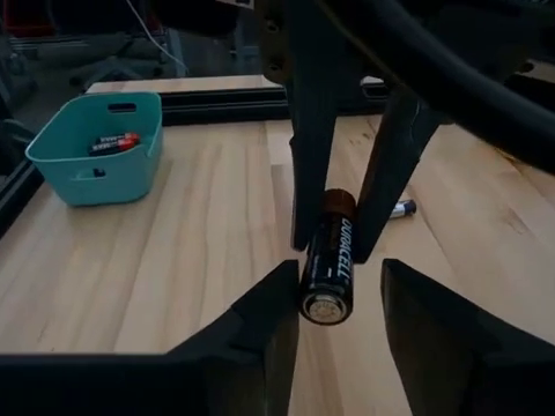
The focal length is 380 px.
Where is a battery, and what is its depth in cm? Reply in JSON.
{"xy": [325, 301], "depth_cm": 9.1}
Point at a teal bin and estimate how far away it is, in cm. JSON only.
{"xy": [104, 179], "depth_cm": 34.8}
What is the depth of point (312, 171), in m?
0.112
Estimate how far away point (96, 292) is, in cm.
28.6
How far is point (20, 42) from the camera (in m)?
2.915
